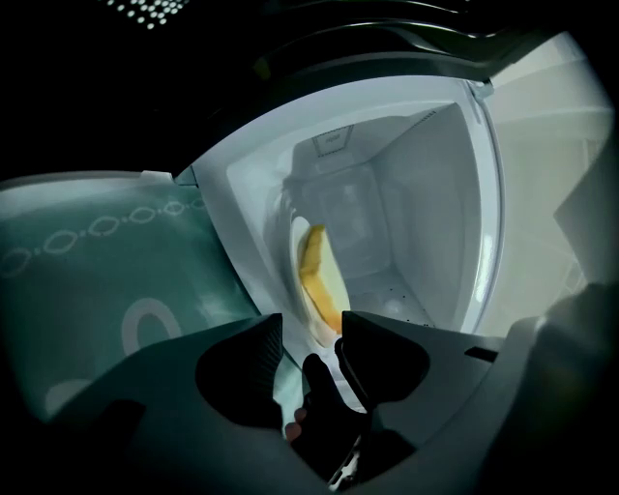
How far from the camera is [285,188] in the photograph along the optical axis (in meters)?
0.190

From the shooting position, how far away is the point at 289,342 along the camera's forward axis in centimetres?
14.0

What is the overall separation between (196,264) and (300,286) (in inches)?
3.41

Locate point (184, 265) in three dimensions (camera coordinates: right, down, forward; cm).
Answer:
(-8.7, 1.4, 8.2)

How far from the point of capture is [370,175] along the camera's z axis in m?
0.284

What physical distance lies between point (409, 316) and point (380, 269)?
0.149 meters

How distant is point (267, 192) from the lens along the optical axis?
14.3cm

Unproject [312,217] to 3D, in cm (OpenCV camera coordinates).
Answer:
(0.6, -6.5, 33.0)

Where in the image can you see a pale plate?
[293, 242]

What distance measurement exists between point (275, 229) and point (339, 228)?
8.85 inches

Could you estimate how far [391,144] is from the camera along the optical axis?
186 millimetres

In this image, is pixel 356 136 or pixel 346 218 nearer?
pixel 356 136

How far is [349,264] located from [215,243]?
0.309 metres

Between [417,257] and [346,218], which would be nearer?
[417,257]

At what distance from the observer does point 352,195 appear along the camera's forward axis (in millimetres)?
307

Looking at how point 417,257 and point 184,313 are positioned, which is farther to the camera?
point 417,257

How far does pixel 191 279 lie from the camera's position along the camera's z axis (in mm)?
85

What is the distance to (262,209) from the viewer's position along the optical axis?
0.128 m
